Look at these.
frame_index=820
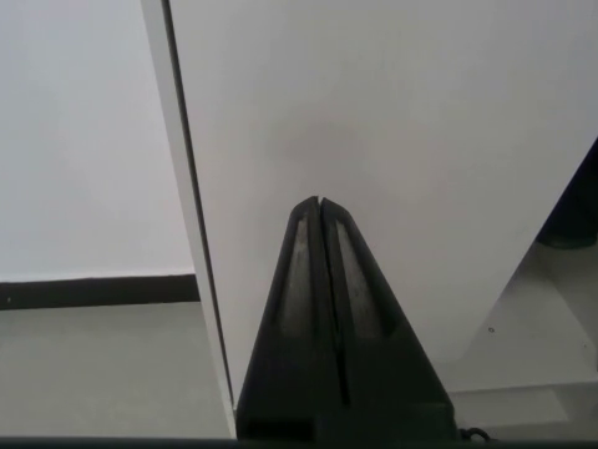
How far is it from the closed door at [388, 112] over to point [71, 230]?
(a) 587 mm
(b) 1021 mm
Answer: (a) 587 mm
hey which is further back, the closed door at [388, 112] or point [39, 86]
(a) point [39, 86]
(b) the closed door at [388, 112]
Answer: (a) point [39, 86]
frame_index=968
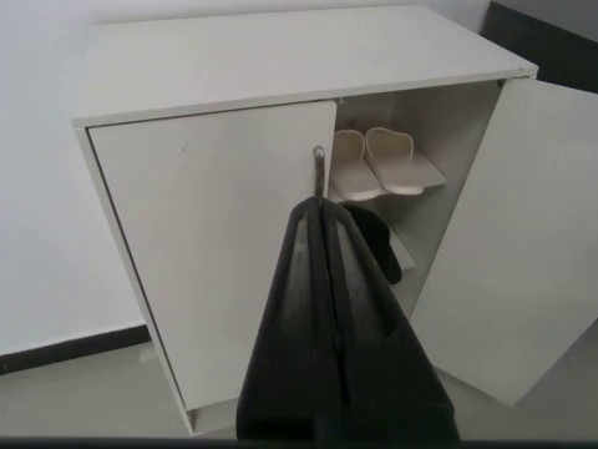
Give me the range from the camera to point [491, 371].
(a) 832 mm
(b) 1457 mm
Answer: (a) 832 mm
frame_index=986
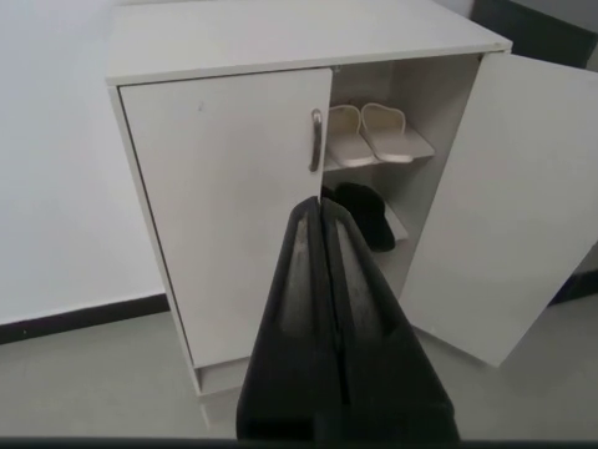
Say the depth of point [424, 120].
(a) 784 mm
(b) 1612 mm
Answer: (a) 784 mm
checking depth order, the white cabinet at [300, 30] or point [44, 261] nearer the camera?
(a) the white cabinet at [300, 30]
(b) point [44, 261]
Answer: (a) the white cabinet at [300, 30]
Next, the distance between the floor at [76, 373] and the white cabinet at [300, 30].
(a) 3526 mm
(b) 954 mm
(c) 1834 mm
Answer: (b) 954 mm
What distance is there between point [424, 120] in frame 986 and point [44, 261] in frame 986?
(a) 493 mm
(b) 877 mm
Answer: (b) 877 mm
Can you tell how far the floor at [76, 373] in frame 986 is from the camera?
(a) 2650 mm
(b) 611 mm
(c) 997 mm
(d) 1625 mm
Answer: (c) 997 mm
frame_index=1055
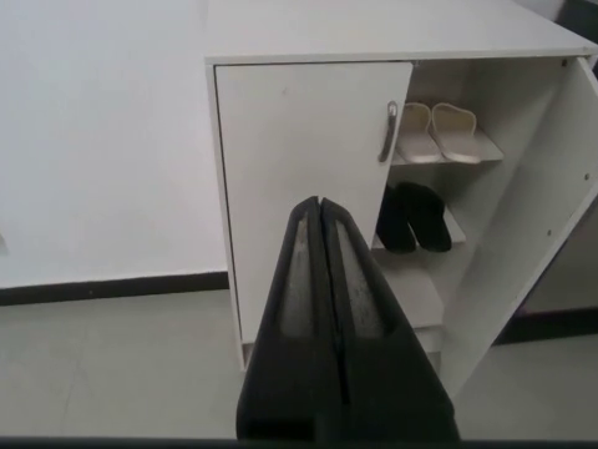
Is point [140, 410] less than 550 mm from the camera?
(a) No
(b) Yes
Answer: (a) No
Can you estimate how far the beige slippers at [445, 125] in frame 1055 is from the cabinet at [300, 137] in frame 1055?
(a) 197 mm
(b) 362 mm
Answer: (b) 362 mm
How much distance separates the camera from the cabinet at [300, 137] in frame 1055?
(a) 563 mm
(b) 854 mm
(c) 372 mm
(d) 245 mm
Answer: (a) 563 mm
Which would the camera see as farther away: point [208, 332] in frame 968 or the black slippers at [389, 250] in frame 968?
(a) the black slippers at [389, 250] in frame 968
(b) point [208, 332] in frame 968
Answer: (a) the black slippers at [389, 250] in frame 968
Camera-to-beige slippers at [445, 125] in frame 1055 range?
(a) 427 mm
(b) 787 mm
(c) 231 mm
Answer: (b) 787 mm
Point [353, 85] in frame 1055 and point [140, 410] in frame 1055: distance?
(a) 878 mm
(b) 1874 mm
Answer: (a) 878 mm
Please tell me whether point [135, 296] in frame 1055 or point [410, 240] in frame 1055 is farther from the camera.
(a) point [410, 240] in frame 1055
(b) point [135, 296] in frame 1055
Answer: (b) point [135, 296] in frame 1055
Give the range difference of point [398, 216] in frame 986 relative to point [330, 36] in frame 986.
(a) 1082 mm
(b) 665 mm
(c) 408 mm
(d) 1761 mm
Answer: (c) 408 mm
